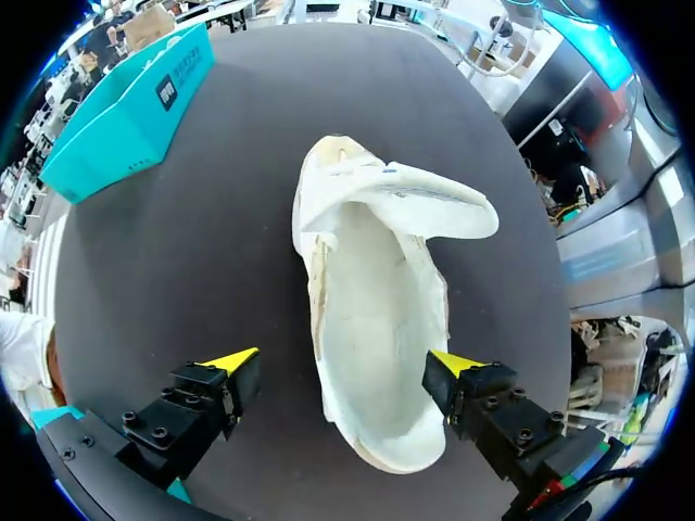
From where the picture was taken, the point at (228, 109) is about 27 cm away.
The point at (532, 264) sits 26 cm from the camera.
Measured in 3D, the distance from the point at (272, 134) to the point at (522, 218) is 40 cm.
